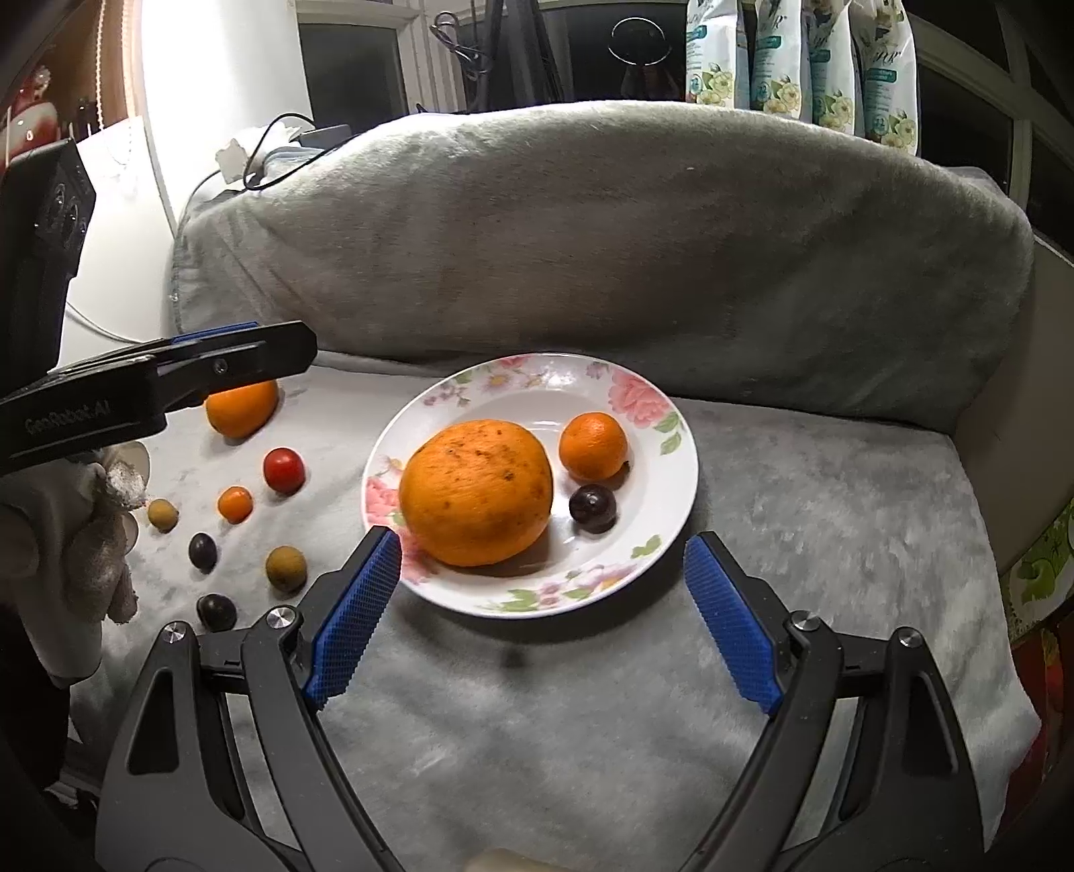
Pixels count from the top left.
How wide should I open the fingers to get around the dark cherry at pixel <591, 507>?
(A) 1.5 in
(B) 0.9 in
(B) 0.9 in
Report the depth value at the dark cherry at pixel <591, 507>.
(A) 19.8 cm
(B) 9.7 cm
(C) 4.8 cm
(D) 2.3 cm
(A) 19.8 cm
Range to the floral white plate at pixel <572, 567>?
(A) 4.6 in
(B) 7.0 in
(B) 7.0 in
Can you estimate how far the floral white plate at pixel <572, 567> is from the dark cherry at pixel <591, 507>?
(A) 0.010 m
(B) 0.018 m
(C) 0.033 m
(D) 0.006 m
(C) 0.033 m
